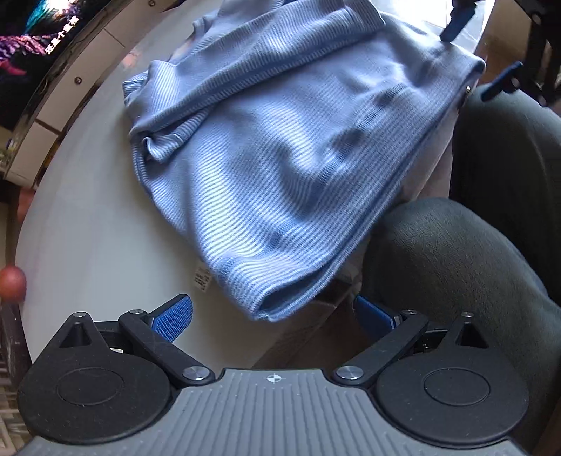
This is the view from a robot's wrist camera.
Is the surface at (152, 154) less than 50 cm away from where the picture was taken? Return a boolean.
true
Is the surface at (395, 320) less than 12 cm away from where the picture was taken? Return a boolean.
true
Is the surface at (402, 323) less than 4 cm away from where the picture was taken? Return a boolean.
false
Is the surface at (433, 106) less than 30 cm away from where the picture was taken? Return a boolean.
true
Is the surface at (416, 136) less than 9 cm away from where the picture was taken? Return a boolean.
false
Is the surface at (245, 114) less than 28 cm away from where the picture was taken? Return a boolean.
true
